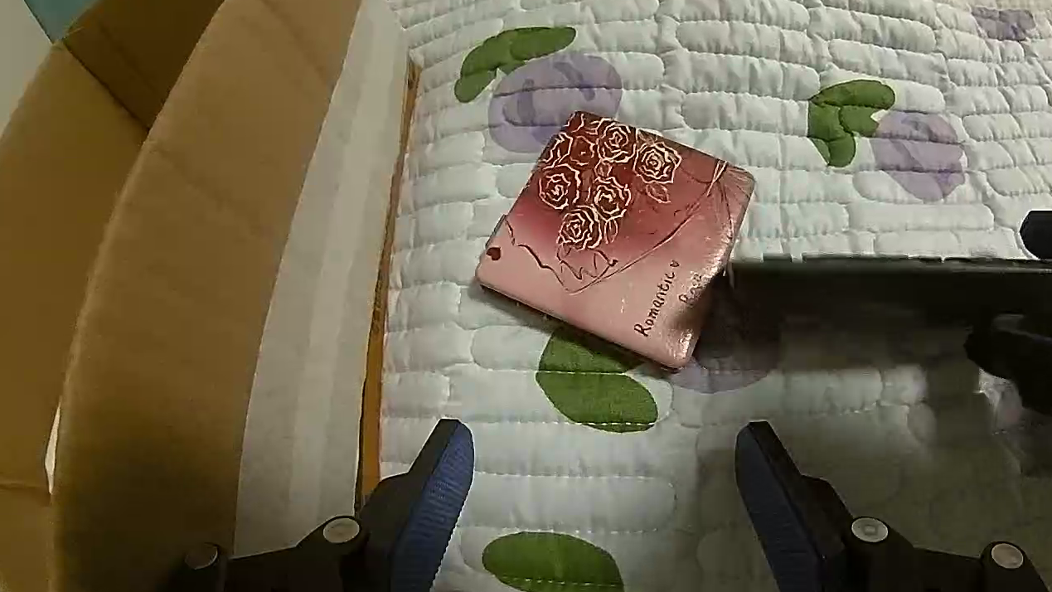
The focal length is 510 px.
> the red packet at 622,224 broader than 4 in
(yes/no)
No
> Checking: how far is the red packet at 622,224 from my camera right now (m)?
0.14 m
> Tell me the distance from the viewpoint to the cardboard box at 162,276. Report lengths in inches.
3 in
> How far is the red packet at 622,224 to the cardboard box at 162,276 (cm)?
11 cm
